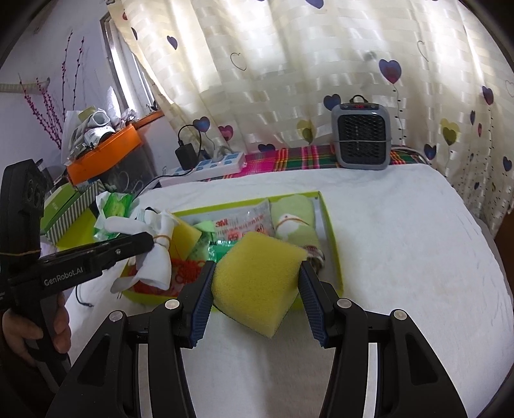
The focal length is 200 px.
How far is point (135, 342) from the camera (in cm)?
6.2
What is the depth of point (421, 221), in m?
0.206
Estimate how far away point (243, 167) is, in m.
0.494
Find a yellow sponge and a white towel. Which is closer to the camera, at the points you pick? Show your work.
Yellow sponge: at (256, 279), depth ~ 10.5 cm
White towel: at (154, 264), depth ~ 16.2 cm
Depths: 10.5 < 16.2
Closer: yellow sponge
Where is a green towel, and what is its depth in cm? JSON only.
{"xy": [293, 216], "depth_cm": 21.6}
